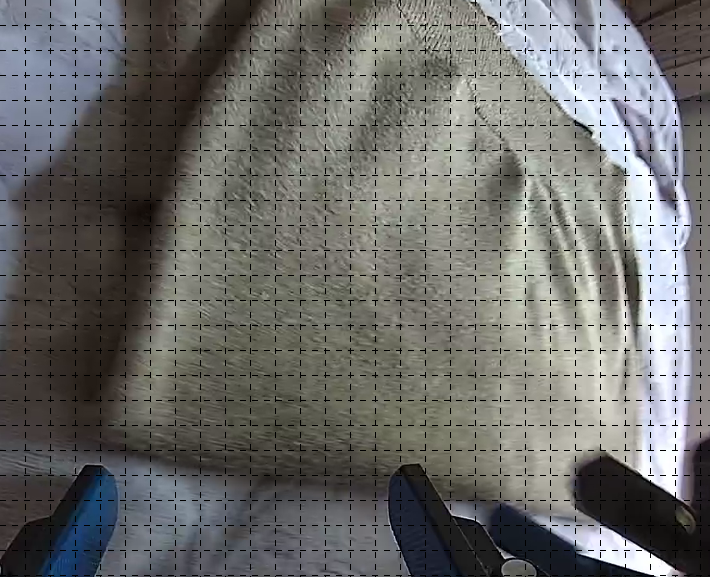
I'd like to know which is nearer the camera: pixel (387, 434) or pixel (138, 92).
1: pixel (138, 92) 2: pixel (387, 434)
1
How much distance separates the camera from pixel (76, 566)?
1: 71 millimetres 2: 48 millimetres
1
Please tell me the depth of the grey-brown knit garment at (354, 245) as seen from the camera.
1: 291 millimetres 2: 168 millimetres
2
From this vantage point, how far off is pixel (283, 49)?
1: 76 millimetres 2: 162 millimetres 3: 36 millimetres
2
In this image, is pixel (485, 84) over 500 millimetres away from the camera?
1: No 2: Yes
1
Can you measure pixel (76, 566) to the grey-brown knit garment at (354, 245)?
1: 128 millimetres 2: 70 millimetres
1
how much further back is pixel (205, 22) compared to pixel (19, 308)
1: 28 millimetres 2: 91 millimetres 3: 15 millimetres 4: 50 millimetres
4
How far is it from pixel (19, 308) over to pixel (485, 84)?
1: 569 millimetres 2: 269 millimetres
2
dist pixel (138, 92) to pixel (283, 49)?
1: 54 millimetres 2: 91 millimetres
1
